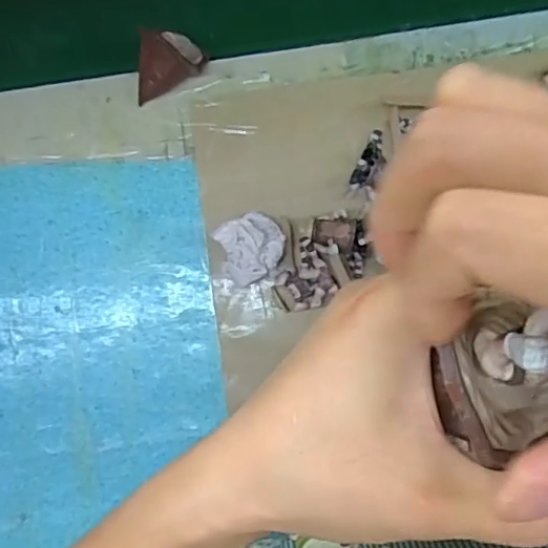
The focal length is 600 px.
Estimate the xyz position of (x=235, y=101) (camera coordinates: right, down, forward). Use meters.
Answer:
(-0.035, -0.158, 0.550)

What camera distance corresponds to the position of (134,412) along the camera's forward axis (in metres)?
0.550

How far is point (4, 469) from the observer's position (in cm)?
55.9

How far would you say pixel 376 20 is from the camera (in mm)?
568

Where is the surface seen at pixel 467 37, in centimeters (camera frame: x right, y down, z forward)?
(17.8, -21.7, 54.8)

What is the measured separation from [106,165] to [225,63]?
0.474 ft

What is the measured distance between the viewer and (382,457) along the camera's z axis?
171 millimetres

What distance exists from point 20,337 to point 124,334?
3.81 inches

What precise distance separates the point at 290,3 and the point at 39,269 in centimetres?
34.3

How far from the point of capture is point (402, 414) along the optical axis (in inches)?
6.96

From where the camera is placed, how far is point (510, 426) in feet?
0.576

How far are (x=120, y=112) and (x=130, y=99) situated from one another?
16 mm

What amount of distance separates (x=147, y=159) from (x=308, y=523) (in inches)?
17.22

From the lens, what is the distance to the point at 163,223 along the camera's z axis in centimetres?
55.4

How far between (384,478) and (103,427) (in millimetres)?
435

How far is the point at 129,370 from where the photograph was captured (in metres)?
0.553

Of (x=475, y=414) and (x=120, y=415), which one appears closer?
(x=475, y=414)

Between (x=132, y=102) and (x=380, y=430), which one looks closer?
(x=380, y=430)

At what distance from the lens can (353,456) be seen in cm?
17.2

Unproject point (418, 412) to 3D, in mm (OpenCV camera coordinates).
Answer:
(43, 41, 177)
